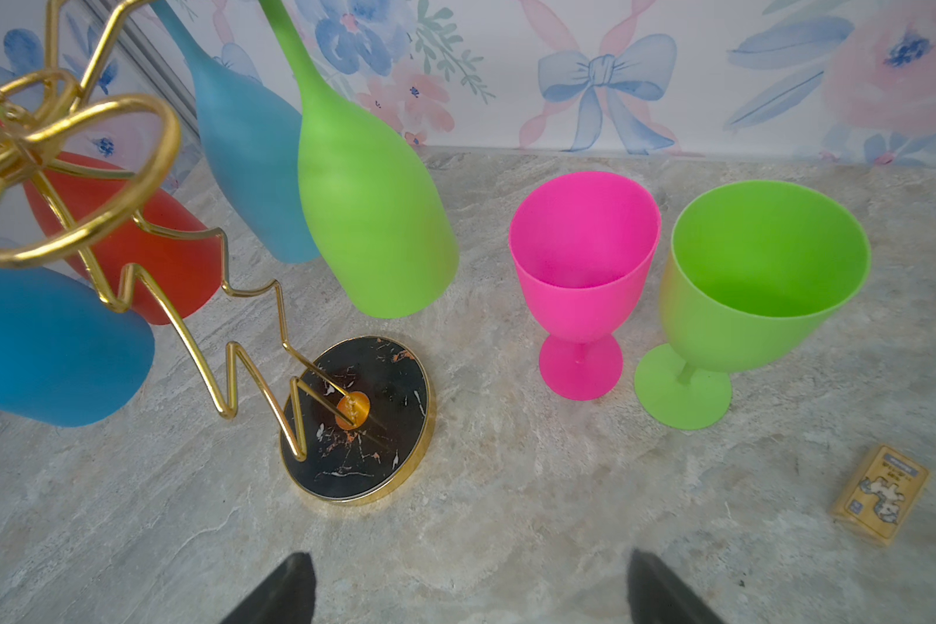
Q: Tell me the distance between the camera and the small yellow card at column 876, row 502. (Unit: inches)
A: Roughly 10.2 inches.
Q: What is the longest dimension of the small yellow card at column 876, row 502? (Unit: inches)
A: Roughly 2.3 inches.
